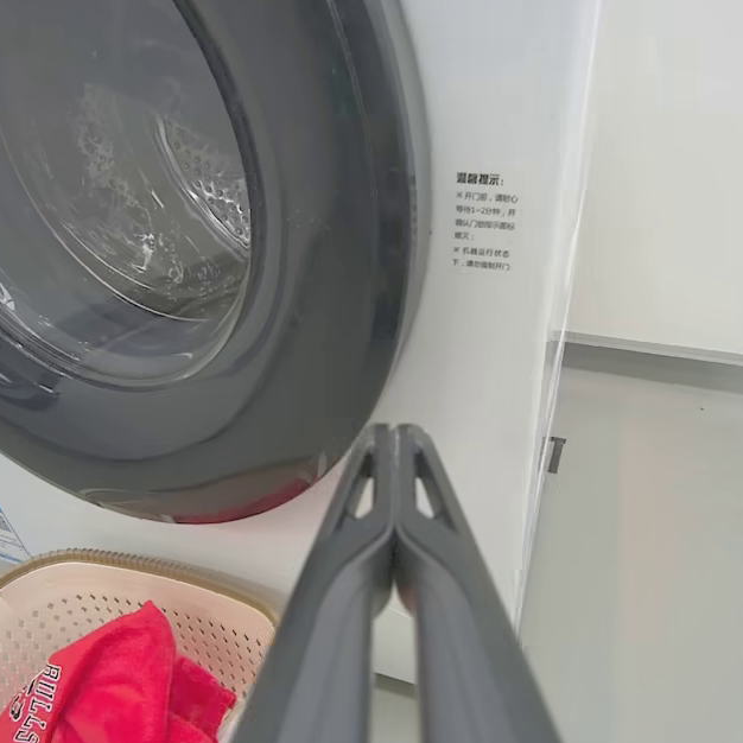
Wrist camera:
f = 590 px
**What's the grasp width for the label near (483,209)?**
~2.9 cm

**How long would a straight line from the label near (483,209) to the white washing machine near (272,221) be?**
~9.4 cm

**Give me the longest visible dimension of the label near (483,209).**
~4.5 cm

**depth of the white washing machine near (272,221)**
~25.9 cm

